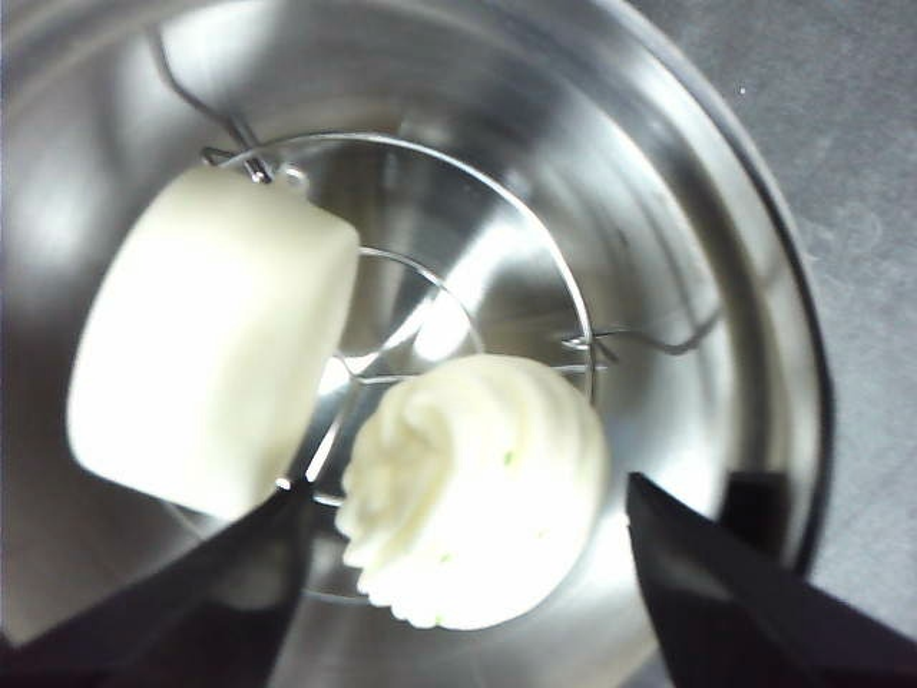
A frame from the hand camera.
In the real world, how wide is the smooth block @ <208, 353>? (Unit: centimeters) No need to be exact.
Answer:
about 4 centimeters
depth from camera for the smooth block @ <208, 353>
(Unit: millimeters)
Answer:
about 102 millimeters
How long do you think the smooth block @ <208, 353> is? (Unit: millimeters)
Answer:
about 56 millimeters
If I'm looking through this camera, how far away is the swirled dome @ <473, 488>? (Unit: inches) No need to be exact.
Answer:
about 5 inches
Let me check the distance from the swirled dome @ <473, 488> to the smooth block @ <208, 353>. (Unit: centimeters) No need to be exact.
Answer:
about 5 centimeters
